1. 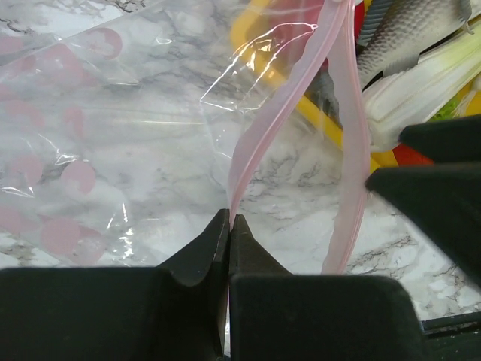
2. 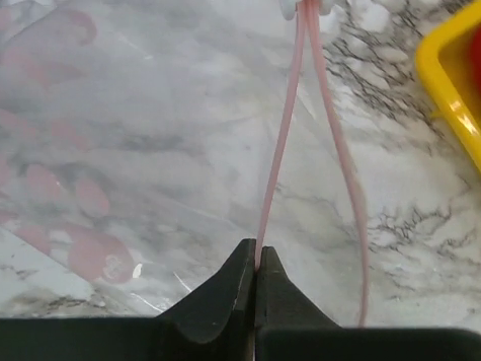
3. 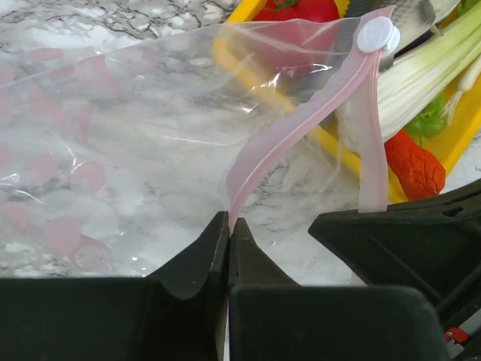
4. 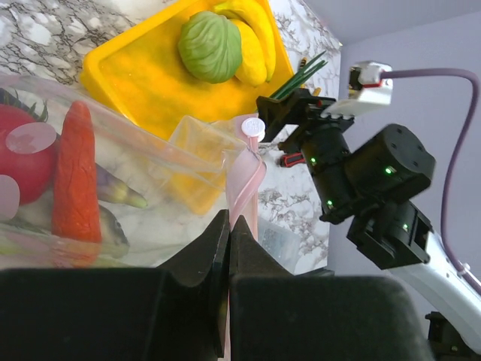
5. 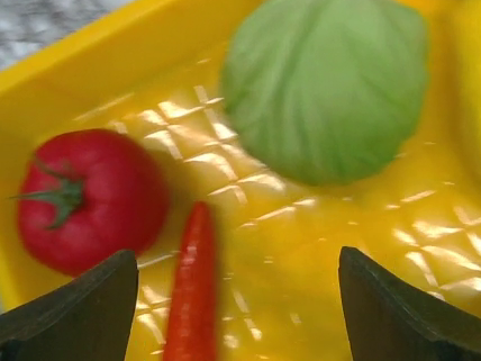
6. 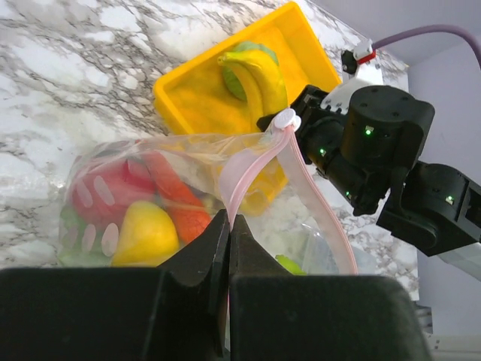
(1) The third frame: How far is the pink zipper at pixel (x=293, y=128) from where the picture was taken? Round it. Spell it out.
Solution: fifteen centimetres
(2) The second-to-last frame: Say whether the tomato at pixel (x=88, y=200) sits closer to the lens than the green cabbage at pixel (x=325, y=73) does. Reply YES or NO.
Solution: NO
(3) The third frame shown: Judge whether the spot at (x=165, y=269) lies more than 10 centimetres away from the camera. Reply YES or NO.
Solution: NO
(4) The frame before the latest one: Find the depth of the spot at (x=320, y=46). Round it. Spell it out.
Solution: eighteen centimetres
